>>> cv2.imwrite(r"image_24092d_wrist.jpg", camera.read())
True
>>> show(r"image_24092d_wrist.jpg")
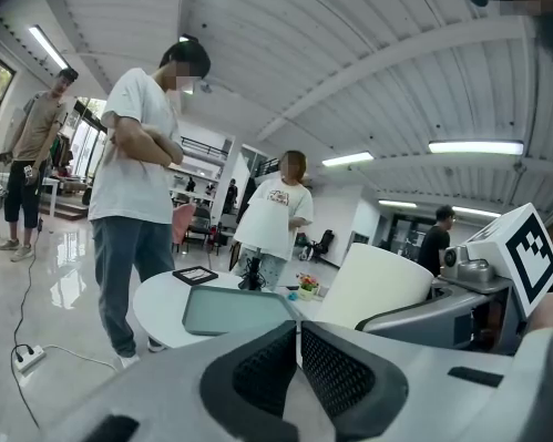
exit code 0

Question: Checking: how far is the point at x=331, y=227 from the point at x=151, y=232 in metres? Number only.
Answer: 4.90

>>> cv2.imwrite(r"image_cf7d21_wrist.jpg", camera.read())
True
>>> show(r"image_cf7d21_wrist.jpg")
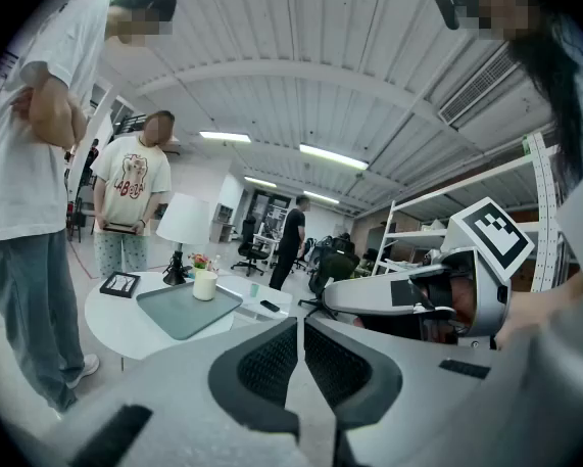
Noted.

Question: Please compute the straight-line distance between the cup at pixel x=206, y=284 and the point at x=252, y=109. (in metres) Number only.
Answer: 2.98

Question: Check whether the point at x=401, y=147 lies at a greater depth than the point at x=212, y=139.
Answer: no

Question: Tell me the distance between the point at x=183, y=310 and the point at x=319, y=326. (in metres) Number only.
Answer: 0.52

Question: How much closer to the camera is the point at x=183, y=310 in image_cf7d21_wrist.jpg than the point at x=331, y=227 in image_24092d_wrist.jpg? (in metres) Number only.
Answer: 4.59

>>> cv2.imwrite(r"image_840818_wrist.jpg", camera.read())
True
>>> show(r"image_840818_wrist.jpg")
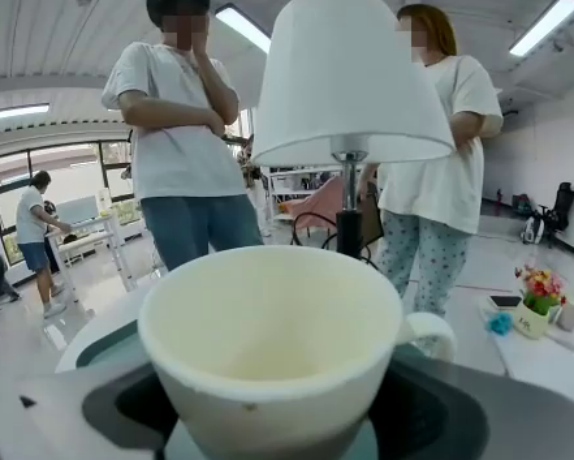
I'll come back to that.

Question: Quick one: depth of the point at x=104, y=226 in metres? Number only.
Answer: 1.88

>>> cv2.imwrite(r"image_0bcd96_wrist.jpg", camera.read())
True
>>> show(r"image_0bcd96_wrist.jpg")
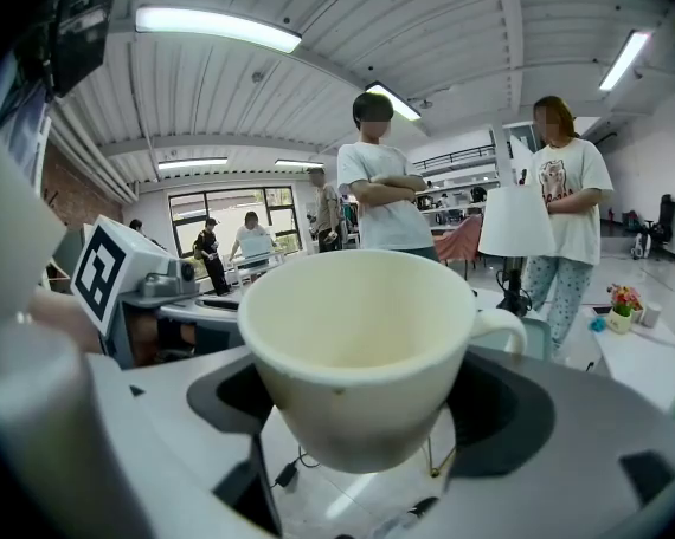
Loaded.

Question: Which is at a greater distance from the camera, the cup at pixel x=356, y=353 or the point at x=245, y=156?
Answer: point at x=245, y=156

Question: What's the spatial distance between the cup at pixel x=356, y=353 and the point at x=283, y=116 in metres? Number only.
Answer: 3.29

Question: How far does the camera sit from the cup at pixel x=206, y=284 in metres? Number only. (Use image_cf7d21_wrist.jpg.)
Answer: 0.50

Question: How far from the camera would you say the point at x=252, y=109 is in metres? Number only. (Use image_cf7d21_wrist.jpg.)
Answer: 2.30

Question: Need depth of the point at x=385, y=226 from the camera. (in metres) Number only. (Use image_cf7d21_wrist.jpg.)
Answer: 2.65

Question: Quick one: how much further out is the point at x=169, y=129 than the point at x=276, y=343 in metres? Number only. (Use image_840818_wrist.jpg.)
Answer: 0.40

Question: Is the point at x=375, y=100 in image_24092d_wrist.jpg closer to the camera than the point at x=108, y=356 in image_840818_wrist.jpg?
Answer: no

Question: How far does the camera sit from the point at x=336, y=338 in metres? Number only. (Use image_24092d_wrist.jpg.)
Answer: 0.07

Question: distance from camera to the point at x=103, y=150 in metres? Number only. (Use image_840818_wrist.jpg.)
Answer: 3.11

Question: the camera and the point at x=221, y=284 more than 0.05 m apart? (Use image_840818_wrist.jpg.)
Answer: yes

